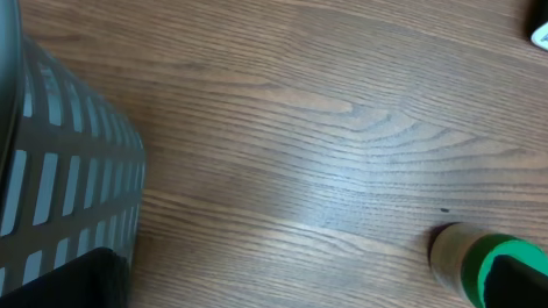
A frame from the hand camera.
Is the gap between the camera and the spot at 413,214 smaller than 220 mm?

No.

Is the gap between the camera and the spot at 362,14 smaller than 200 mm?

No.

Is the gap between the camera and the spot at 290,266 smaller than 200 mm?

No.

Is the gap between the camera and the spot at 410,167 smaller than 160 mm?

No.

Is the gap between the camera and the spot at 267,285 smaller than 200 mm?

No.

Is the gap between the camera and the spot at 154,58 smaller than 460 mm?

Yes.

